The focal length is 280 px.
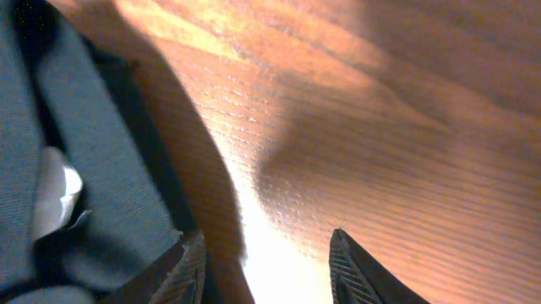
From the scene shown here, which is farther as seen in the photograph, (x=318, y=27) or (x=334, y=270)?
(x=318, y=27)

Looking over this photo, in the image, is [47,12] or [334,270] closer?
[334,270]

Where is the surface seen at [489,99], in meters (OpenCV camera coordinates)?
(0.108, -0.025, 0.133)

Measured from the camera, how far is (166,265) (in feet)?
0.230

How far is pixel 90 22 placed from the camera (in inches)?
5.42

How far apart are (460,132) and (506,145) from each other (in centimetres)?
2.4

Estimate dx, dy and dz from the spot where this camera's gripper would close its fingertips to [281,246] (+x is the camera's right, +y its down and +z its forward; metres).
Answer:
(0.007, 0.014, 0.044)

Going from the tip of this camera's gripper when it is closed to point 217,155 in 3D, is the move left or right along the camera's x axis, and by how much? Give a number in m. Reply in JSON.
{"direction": "left", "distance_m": 0.025}

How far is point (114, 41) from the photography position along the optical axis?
138 millimetres

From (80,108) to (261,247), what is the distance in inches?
4.32

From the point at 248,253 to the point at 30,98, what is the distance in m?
0.127

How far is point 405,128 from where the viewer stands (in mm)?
135

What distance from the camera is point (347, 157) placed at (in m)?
0.136

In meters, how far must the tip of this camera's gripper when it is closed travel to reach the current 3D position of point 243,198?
0.047

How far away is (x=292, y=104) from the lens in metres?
0.136

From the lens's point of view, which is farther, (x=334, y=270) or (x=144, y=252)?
(x=144, y=252)

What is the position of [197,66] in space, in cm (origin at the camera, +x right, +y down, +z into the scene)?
(-3.5, -4.2, 13.7)

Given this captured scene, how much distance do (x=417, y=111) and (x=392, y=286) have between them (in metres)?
0.098

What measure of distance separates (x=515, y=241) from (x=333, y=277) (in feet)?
0.369

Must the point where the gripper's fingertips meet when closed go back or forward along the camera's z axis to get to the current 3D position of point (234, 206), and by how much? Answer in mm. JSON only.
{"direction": "forward", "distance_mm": 44}

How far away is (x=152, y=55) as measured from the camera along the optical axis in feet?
0.450

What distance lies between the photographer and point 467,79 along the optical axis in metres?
0.132

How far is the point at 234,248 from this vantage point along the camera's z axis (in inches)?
5.51

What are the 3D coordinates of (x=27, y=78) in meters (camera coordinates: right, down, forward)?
(-0.109, -0.033, 0.124)

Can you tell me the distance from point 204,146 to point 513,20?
161 millimetres
